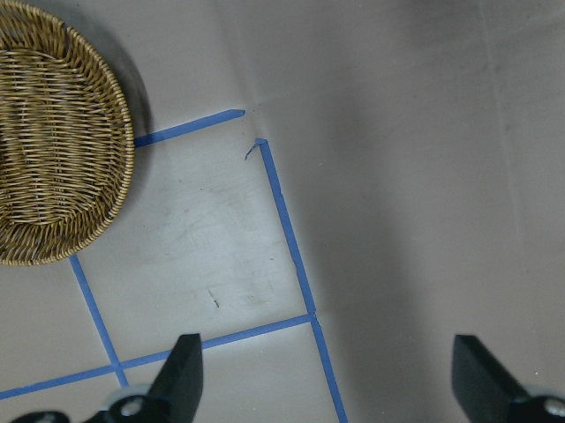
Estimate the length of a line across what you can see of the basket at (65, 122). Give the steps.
True span ≈ 21.2 cm
Edges: (67, 26), (67, 256)
Span in pixels = 256 − 26 = 230 px
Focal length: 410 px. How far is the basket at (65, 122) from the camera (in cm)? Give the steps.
Depth = focal length × true span ÷ span in pixels = 410 × 21.2 ÷ 230 = 37.8 cm
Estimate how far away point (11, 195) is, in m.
0.42
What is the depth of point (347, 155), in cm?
41.6
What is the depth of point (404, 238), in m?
0.43
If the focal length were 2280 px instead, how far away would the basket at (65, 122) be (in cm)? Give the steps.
Depth = focal length × true span ÷ span in pixels = 2280 × 21.2 ÷ 230 = 210.2 cm
